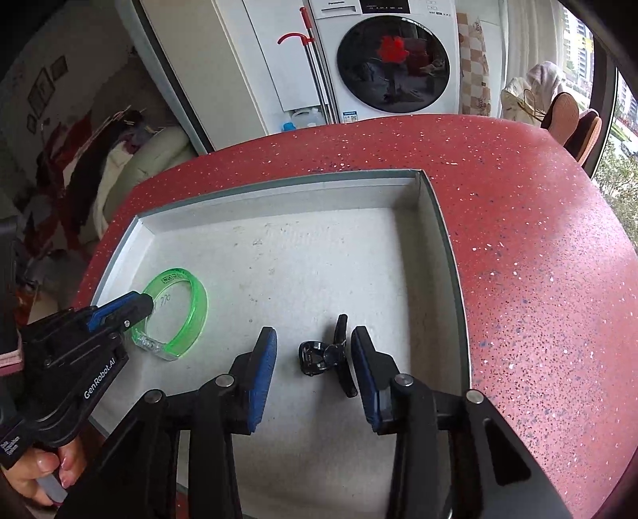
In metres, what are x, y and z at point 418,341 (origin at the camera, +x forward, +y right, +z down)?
(0.123, 0.059, 0.038)

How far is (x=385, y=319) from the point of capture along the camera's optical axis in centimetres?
13.6

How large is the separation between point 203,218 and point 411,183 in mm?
187

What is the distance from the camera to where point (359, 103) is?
91.7 cm

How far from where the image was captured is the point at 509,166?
179 millimetres

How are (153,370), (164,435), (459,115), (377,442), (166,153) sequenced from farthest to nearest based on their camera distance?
1. (166,153)
2. (459,115)
3. (153,370)
4. (377,442)
5. (164,435)

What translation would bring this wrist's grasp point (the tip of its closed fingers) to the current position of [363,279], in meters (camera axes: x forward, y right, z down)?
(0.024, 0.031, -0.032)

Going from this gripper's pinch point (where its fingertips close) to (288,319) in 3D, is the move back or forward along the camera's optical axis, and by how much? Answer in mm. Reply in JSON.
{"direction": "forward", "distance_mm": 21}

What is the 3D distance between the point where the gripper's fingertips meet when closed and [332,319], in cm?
2.0

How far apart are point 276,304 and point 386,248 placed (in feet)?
0.272

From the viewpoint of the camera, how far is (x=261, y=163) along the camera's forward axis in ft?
0.883

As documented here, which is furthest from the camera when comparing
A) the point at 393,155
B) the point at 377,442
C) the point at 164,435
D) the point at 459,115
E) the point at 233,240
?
the point at 459,115

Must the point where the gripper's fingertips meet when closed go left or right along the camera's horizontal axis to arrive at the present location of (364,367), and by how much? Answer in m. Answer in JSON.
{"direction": "right", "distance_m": 0.019}

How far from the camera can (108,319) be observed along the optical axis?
0.126 m

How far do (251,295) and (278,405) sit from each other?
0.250 feet

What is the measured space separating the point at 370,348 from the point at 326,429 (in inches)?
2.16

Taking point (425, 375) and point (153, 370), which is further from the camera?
point (153, 370)

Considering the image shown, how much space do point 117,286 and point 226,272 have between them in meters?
0.140

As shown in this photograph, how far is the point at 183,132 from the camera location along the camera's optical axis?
33.42 inches

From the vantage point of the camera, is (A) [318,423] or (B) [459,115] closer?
(A) [318,423]

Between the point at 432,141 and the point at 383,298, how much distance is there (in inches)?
8.03

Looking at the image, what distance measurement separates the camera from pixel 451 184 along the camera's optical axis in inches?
7.22

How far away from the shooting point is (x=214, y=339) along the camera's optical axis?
0.153m

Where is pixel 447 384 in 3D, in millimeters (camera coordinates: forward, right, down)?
(94, 64, 53)

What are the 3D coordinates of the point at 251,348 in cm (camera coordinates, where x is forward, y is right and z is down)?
(14.4, -3.7, 4.7)

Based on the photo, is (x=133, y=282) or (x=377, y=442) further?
(x=133, y=282)

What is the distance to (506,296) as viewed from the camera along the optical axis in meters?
0.123
